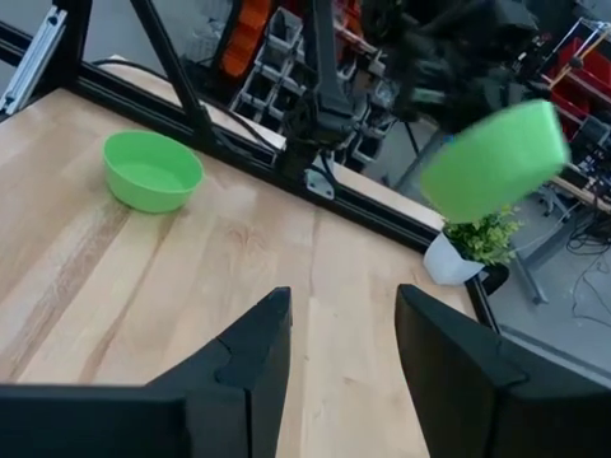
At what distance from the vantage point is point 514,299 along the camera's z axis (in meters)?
2.69

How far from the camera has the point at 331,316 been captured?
0.51m

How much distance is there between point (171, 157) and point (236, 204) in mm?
107

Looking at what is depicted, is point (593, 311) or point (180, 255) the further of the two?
point (593, 311)

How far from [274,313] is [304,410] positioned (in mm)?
341

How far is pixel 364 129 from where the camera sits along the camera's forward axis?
2.27 m

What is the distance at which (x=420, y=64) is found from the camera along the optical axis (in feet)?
1.22

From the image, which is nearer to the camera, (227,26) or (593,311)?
(227,26)

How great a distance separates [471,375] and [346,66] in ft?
7.25

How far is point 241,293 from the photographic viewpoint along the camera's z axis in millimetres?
461

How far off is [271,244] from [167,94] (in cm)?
33.6

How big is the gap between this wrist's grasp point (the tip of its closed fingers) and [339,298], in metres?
0.43

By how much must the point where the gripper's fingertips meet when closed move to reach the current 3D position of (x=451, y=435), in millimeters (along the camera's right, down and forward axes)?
(18, 19, -34)

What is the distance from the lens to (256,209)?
1.942 feet

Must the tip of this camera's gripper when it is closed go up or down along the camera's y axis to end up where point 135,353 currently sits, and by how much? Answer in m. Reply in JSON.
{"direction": "down", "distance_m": 0.088}

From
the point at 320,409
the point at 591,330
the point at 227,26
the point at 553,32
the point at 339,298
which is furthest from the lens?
the point at 553,32

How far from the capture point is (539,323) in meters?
2.59

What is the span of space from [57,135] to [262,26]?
6.696 ft

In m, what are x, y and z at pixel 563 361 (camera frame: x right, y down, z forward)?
(1.487, 0.768, 2.382)

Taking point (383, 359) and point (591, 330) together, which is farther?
point (591, 330)

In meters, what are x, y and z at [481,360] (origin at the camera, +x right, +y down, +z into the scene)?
(0.028, 0.021, 0.066)

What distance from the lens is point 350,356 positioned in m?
0.47

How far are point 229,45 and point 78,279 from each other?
236.6cm

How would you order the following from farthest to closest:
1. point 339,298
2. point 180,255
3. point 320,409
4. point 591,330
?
point 591,330 → point 339,298 → point 180,255 → point 320,409

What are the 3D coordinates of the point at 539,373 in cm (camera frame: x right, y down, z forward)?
(3.5, 2.2, 6.2)

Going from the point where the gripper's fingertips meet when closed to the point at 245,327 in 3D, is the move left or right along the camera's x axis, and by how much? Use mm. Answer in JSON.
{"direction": "left", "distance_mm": 20}

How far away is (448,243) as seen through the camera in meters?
0.65
